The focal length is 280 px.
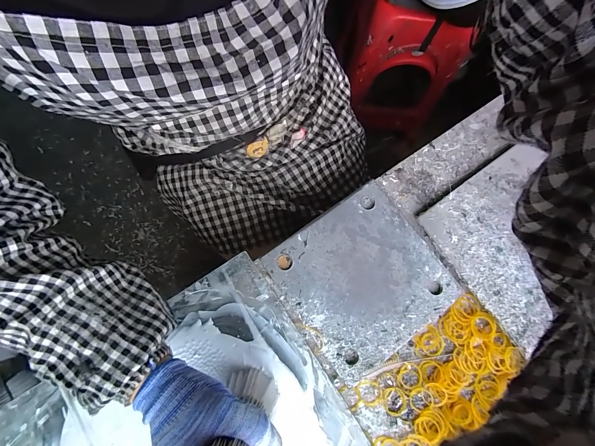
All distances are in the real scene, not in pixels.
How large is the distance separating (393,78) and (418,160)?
0.613 m

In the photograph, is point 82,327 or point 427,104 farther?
point 427,104

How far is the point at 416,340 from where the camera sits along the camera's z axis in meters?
0.345

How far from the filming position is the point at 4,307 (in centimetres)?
22.4

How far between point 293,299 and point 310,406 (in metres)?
0.123

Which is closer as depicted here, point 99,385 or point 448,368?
point 99,385

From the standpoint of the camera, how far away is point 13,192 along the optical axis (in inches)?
10.15

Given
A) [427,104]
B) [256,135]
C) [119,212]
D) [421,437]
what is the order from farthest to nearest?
1. [119,212]
2. [427,104]
3. [256,135]
4. [421,437]

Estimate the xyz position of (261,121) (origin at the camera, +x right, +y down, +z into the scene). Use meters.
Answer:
(-0.047, -0.134, 0.362)

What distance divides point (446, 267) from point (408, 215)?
8.2 centimetres

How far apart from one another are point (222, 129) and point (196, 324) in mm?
241

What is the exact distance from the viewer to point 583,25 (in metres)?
0.091

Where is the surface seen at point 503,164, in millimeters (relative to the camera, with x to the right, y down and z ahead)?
(290, -82, 388)

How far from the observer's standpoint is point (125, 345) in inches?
9.43

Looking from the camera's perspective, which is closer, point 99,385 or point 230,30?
point 230,30

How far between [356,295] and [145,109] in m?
0.300

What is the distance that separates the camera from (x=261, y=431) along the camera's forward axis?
0.713 ft

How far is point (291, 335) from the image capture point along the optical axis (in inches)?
13.42

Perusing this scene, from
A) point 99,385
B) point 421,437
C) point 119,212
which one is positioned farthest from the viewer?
point 119,212

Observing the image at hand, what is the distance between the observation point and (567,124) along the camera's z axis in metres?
0.089

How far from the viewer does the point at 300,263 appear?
36.0 centimetres

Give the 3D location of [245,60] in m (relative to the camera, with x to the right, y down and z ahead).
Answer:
(-0.039, -0.123, 0.208)
